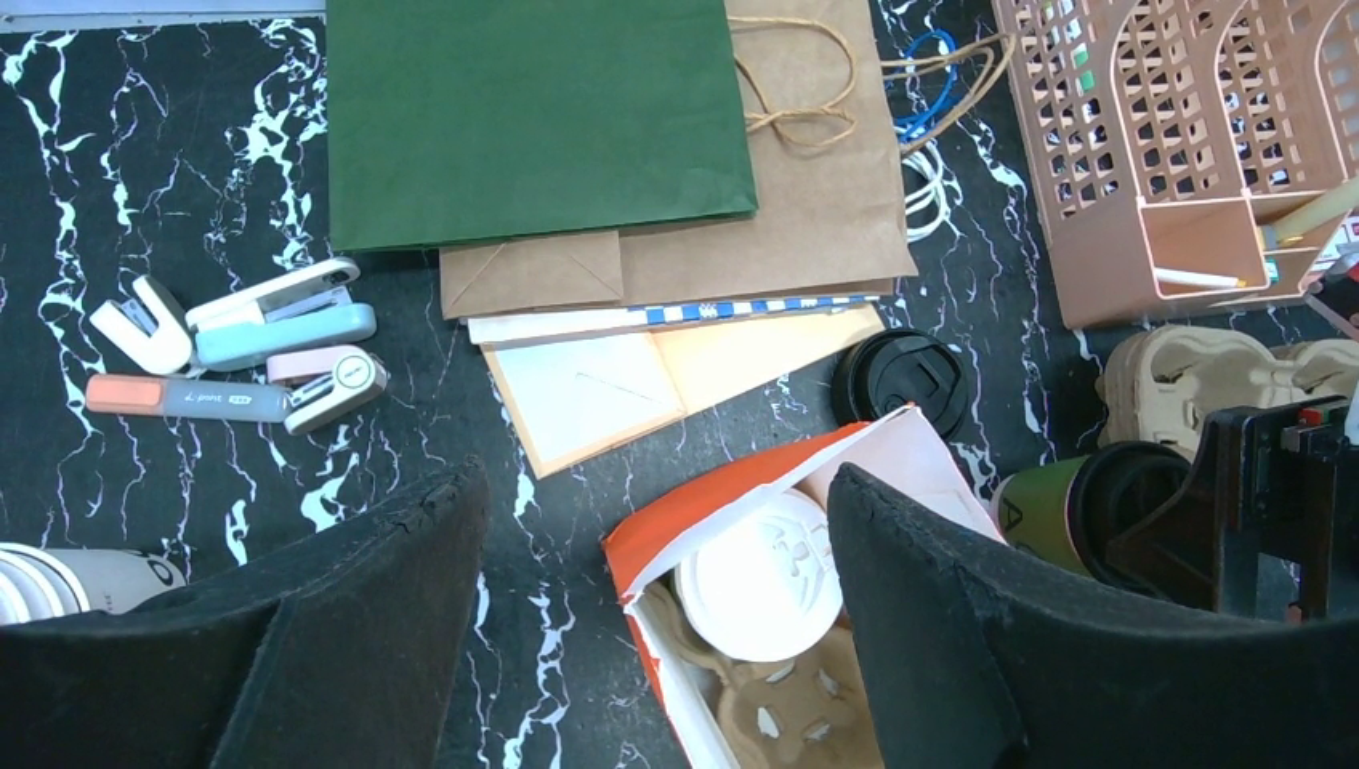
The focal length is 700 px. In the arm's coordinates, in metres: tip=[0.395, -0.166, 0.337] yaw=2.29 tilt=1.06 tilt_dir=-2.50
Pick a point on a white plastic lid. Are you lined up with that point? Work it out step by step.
White plastic lid: at (757, 583)
Where the gripper would land if it went straight down: (595, 502)
Error right in the image ≈ 0.075 m
Error up in the image ≈ -0.042 m
Image right, in the arm's axes = (cos(yaw), sin(yaw)) = (cos(2.29), sin(2.29)) = (-0.659, 0.752)
Image up, in the arm's axes = (-sin(yaw), cos(yaw)) = (-0.752, -0.659)
Move = error right × image right + error up × image up = 0.075 × (-0.659, 0.752) + (-0.042) × (-0.752, -0.659) = (-0.018, 0.084) m
Goal = tip + move = (0.395, -0.166) + (-0.018, 0.084) = (0.377, -0.082) m
Length of the move = √((-0.018)² + 0.084²) = 0.086 m
Lined up (within 0.02 m)? 0.086 ≥ 0.02, so no
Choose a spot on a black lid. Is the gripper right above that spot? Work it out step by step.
Black lid: at (898, 369)
Where the gripper would land if it went straight down: (595, 502)
Error right in the image ≈ 0.198 m
Error up in the image ≈ 0.088 m
Image right, in the arm's axes = (cos(yaw), sin(yaw)) = (cos(2.29), sin(2.29)) = (-0.659, 0.752)
Image up, in the arm's axes = (-sin(yaw), cos(yaw)) = (-0.752, -0.659)
Move = error right × image right + error up × image up = 0.198 × (-0.659, 0.752) + 0.088 × (-0.752, -0.659) = (-0.197, 0.091) m
Goal = tip + move = (0.395, -0.166) + (-0.197, 0.091) = (0.198, -0.075) m
Length of the move = √((-0.197)² + 0.091²) = 0.217 m
Lined up (within 0.02 m)? 0.217 ≥ 0.02, so no
